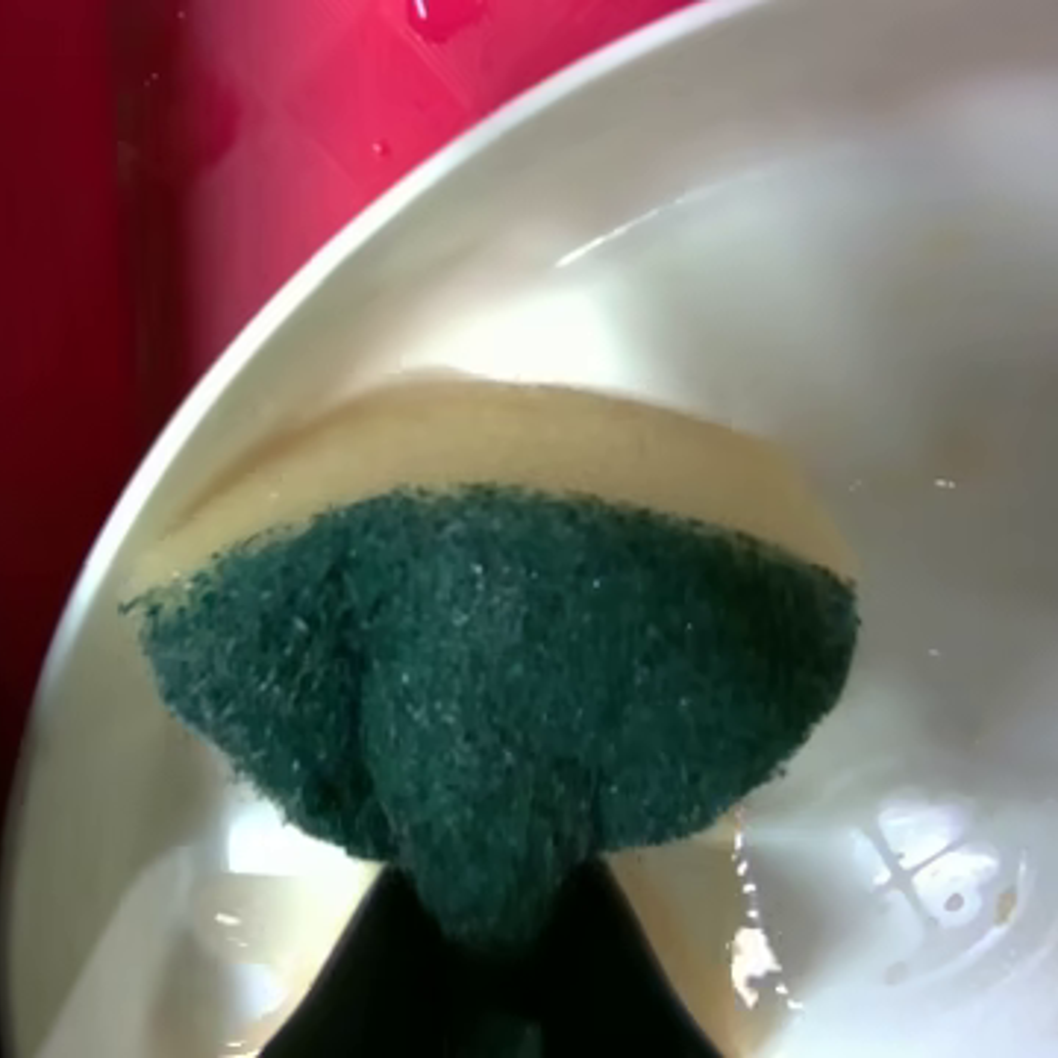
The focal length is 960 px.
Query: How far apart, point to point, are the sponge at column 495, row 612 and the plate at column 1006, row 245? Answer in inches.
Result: around 2.3 in
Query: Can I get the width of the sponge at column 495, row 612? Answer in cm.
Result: around 4.9 cm
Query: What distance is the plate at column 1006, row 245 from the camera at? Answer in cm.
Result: around 8.7 cm
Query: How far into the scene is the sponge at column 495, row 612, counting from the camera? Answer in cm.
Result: around 7.2 cm
